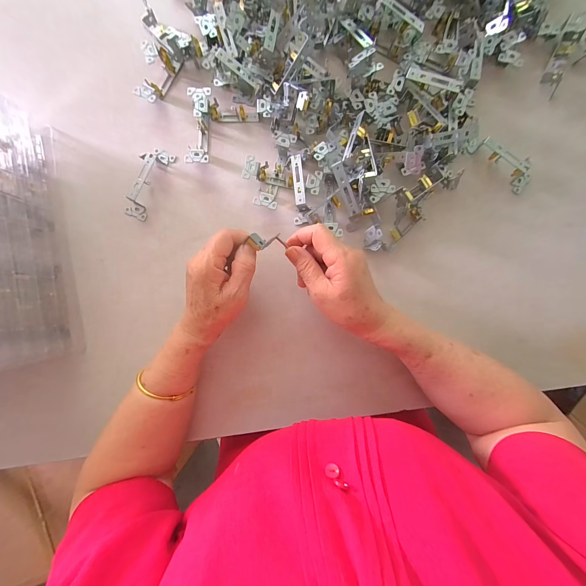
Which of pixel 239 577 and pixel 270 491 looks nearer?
pixel 239 577

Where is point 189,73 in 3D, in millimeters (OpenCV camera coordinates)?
(-156, -329, 382)

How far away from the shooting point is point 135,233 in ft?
1.213

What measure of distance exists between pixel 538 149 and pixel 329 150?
0.291 m

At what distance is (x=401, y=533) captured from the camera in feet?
0.590

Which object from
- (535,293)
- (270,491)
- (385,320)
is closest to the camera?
(270,491)

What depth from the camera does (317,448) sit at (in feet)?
0.796

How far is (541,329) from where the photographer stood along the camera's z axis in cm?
35.7

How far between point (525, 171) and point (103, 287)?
607mm

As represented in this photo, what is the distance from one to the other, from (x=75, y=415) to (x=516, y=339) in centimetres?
63.3

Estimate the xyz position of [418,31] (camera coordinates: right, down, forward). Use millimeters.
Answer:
(168, -350, 342)

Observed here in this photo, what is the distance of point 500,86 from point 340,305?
414 mm

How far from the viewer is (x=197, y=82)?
1.259ft

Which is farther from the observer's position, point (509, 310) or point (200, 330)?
point (509, 310)

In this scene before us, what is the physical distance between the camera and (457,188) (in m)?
0.362

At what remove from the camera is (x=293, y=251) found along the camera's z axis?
285 mm

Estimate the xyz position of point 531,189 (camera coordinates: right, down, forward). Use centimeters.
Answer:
(33.7, -14.6, 36.0)

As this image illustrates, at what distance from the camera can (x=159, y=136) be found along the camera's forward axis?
0.380m

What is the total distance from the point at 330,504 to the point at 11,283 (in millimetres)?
401

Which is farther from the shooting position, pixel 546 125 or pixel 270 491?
pixel 546 125

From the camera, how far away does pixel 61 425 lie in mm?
363

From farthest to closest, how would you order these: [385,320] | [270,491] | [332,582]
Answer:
[385,320] > [270,491] > [332,582]

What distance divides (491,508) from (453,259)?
0.923 feet
